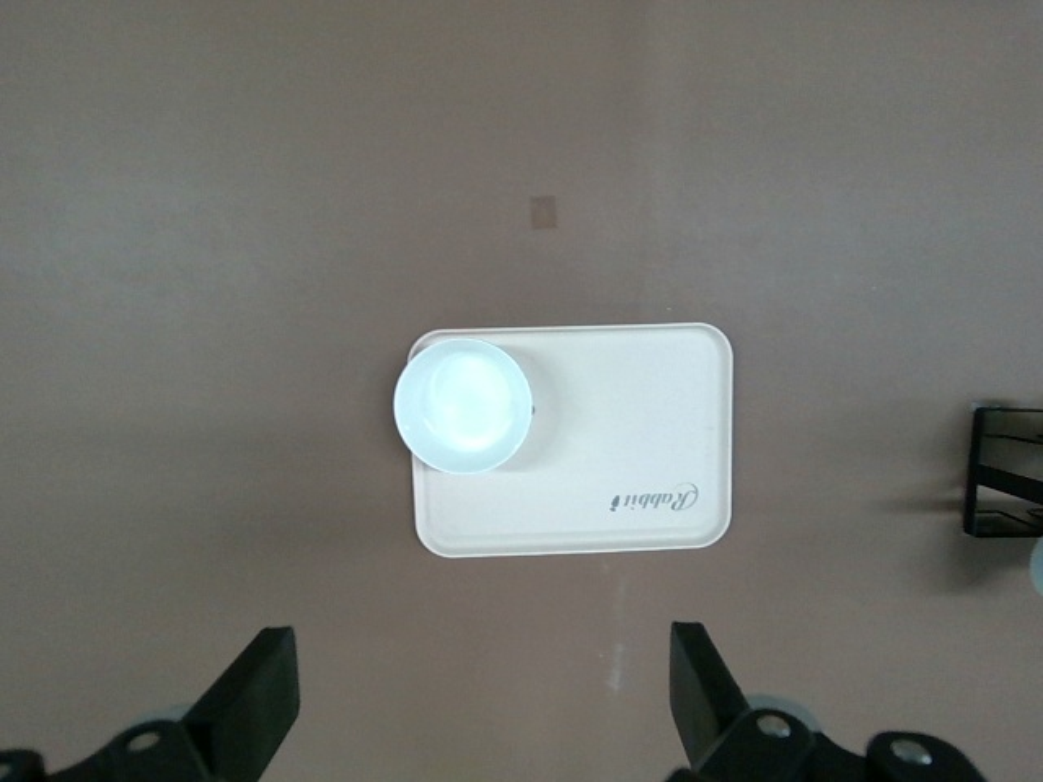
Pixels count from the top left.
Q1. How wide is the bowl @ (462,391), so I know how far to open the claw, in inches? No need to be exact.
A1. 5

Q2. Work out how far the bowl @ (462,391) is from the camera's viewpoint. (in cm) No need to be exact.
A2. 58

